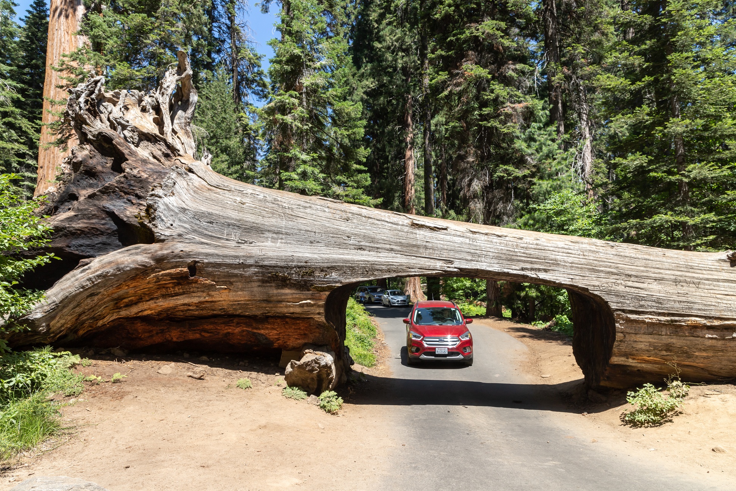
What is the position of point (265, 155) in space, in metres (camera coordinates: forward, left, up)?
(19.41, 4.66, 4.10)

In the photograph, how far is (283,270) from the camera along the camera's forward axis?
24.2 feet

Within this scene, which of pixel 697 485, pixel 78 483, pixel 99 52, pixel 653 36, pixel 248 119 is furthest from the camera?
pixel 248 119

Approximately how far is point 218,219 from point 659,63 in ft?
39.8

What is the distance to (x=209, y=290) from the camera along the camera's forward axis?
24.4 feet

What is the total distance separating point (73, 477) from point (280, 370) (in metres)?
4.65

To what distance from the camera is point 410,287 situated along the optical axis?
28.5 metres

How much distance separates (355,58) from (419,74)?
8.33m

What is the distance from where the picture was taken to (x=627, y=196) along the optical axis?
12260 millimetres

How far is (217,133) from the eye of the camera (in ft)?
80.4

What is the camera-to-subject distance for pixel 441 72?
853 inches

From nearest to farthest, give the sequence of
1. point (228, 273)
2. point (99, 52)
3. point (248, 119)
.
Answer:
point (228, 273) < point (99, 52) < point (248, 119)

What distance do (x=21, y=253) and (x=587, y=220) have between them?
1608 centimetres

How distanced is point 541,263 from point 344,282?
3.41m

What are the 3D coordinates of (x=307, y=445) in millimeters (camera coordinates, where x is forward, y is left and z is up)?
(5642, 806, -2649)

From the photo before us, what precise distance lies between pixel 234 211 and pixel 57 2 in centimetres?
1456

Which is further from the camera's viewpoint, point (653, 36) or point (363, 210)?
point (653, 36)

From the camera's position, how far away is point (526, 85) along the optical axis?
71.6ft

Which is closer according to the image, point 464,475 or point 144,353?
point 464,475

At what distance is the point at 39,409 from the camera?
501 centimetres

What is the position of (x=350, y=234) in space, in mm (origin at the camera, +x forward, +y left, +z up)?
(7562, 311, 199)

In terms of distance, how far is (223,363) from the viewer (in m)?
8.08

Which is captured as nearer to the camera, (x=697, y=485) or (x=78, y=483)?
(x=78, y=483)
